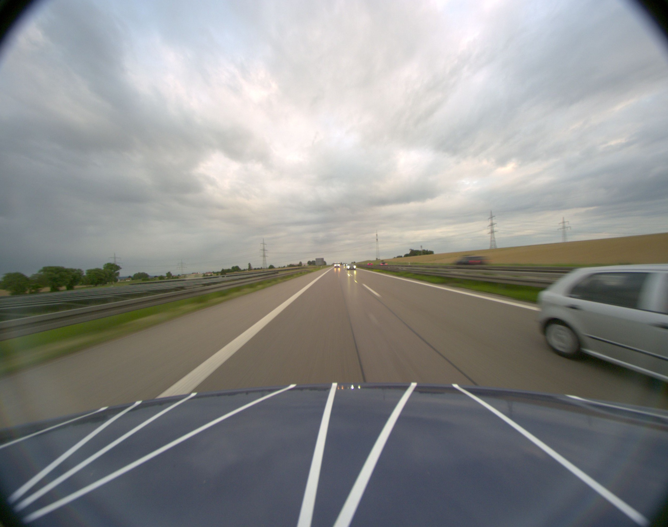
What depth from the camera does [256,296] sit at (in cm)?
1284

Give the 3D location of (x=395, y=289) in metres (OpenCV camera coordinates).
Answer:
(3.59, 1.38, 13.84)

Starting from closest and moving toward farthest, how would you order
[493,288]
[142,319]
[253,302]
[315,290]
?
[493,288], [142,319], [253,302], [315,290]

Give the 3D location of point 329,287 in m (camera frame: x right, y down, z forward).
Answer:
(-0.42, 1.48, 16.31)

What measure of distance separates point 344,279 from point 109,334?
1916 centimetres

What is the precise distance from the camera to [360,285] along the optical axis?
1715 cm

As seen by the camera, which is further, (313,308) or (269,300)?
(269,300)

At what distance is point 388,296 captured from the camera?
1125cm

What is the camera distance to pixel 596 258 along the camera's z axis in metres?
44.1

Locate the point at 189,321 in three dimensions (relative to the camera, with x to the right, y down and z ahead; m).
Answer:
(-4.63, 1.74, 7.42)

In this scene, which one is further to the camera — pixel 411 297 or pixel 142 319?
pixel 411 297

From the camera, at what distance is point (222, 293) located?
454 inches

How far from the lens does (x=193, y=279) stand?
9.09 metres

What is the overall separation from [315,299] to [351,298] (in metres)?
1.64

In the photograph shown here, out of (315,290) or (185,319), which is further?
(315,290)

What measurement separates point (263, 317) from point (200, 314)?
2586 mm

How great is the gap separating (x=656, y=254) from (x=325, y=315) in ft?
211

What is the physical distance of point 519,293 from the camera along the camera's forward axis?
4.77 metres

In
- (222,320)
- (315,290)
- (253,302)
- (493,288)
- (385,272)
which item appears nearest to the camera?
(493,288)

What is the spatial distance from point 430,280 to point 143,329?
1686 cm

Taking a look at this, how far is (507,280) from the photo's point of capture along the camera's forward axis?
5830 millimetres

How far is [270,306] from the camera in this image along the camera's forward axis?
961cm

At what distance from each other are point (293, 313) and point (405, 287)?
8.85m
